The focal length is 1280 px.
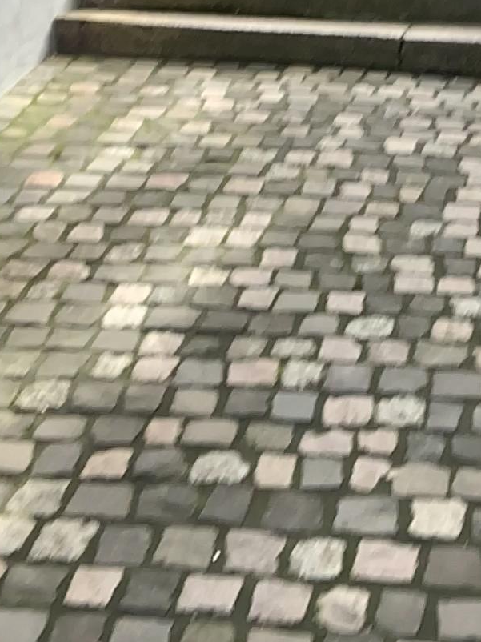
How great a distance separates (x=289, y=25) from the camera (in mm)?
4473

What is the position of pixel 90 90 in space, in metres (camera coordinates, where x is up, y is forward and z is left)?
(0.73, 4.09, 0.48)

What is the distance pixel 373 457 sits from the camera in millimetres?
2329

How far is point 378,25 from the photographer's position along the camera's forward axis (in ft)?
14.5

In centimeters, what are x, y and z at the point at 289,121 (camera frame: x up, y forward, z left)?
(60, 380, -14)

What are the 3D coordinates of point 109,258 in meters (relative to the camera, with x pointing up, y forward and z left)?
(0.15, 3.07, 0.31)

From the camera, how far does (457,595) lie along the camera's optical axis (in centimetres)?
201

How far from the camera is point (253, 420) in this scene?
245cm

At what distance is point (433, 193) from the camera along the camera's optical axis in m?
3.30

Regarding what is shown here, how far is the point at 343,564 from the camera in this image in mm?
2086

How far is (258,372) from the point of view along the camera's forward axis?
2594 mm

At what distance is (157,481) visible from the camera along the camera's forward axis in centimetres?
230
